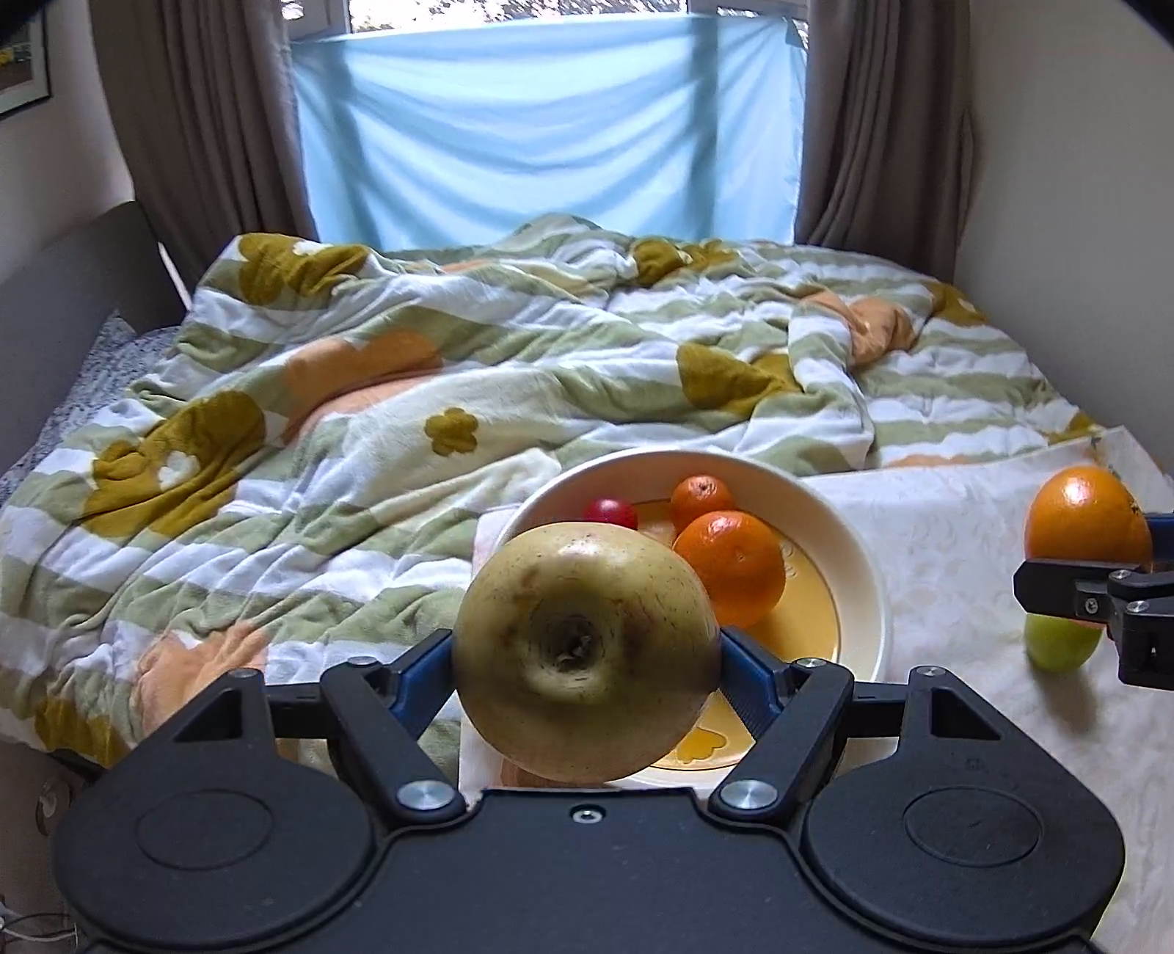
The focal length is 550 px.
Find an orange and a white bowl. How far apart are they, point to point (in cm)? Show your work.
Orange: pixel (735, 555), depth ~ 23.2 cm
White bowl: pixel (764, 492), depth ~ 29.2 cm
Offset across the image ~ 4.5 cm
Depth offset = 29.2 - 23.2 = 6.0 cm
Straight-line distance = sqrt(offset across the image**2 + depth offset**2) = sqrt(4.5**2 + 6.0**2) = 7.5 cm
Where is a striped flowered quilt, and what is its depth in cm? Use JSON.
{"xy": [279, 501], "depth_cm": 61.5}
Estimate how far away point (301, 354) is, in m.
0.672
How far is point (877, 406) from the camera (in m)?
0.697
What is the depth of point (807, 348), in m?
0.685
